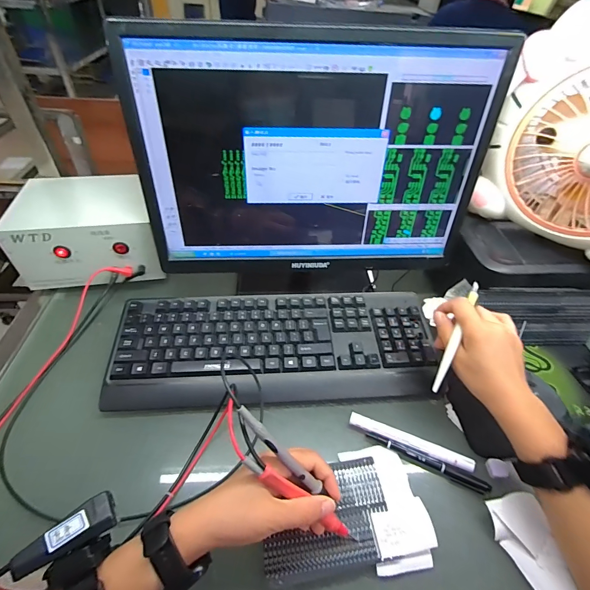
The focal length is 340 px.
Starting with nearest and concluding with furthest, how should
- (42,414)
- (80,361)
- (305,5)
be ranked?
1. (42,414)
2. (80,361)
3. (305,5)

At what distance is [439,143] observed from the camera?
0.430 meters

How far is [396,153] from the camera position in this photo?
0.433m

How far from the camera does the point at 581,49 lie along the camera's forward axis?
37.8 cm

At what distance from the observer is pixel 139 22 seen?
1.108 ft

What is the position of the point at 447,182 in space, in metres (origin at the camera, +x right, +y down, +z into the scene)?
(0.205, -0.152, 0.462)

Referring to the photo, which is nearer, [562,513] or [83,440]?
[562,513]

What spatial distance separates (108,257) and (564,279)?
26.02 inches

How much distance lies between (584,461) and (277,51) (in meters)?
0.489

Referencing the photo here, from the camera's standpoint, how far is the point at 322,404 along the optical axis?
443 millimetres

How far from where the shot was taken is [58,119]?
0.785 m

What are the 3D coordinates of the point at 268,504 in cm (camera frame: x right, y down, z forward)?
(-2.2, 17.9, 29.3)

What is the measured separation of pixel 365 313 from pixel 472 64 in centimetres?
32.3

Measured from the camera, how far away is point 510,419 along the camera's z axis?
34.4 centimetres

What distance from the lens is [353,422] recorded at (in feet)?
1.361

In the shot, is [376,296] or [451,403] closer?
[451,403]

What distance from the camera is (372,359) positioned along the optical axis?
0.460m

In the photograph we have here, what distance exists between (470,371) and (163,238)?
421 millimetres

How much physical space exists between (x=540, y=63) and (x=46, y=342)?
748mm

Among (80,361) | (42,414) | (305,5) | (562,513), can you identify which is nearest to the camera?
(562,513)

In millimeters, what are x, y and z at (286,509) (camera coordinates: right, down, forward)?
(-7, 184, 293)

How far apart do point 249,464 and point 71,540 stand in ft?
0.472
